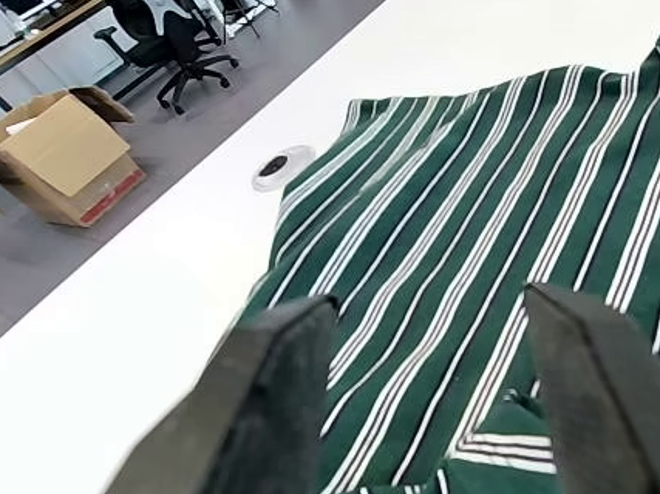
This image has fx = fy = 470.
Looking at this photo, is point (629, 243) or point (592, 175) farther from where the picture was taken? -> It's point (592, 175).
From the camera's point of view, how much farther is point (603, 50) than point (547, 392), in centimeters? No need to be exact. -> Estimated 25 centimetres.
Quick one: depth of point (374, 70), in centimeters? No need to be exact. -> That's 48 centimetres.
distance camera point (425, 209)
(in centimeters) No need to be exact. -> Point (425, 209) sits about 29 centimetres away.
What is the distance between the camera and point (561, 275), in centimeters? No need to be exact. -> It's about 20 centimetres away.
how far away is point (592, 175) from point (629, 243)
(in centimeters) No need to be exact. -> roughly 6 centimetres
